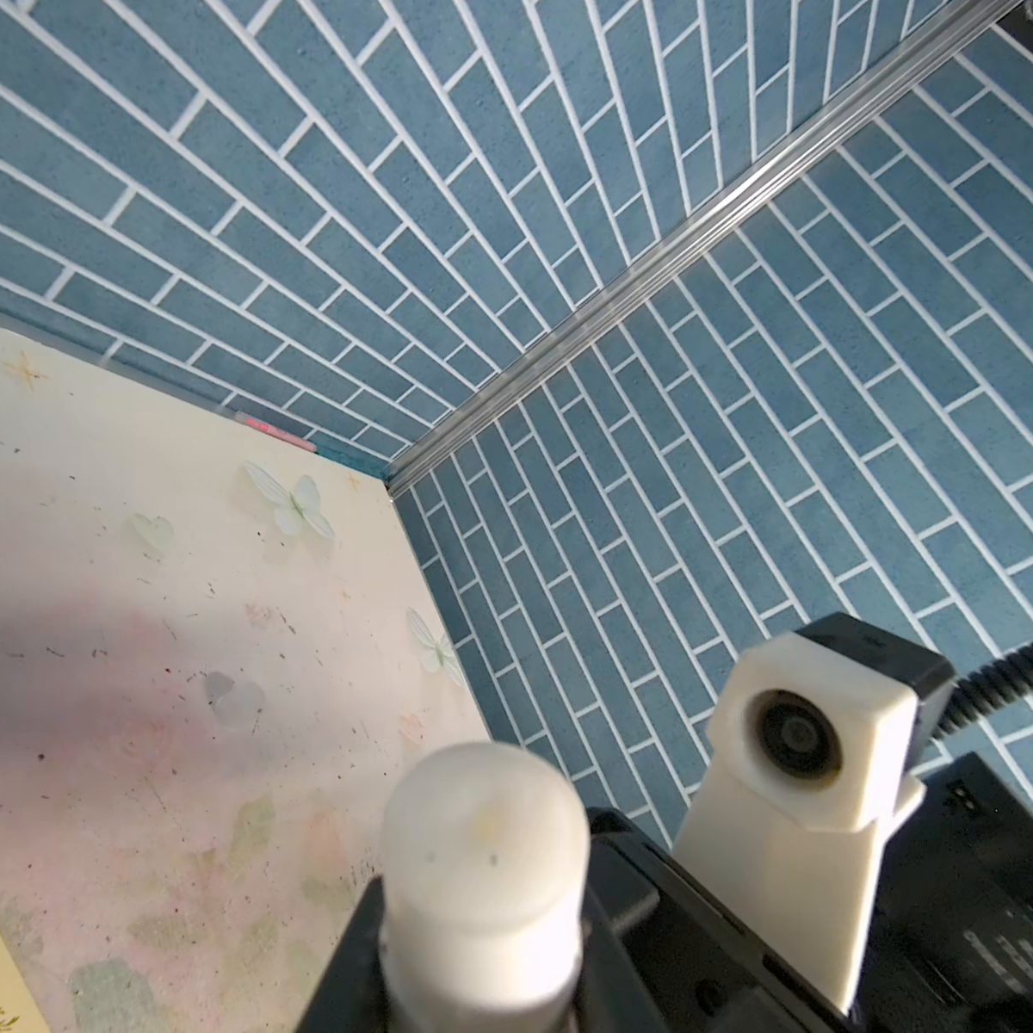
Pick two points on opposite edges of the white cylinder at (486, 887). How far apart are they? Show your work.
Real size ~ 2.1 cm
Edges: (383, 887), (583, 887)
Apparent size = 583 - 383 = 200 px
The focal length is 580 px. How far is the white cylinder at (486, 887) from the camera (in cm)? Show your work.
Depth = focal length * real size / apparent size = 580 * 2.1 / 200 = 6.1 cm
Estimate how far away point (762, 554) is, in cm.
65.6
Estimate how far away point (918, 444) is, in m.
0.60
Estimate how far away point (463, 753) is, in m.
0.07
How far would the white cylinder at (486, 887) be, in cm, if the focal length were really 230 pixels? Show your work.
Depth = focal length * real size / apparent size = 230 * 2.1 / 200 = 2.4 cm
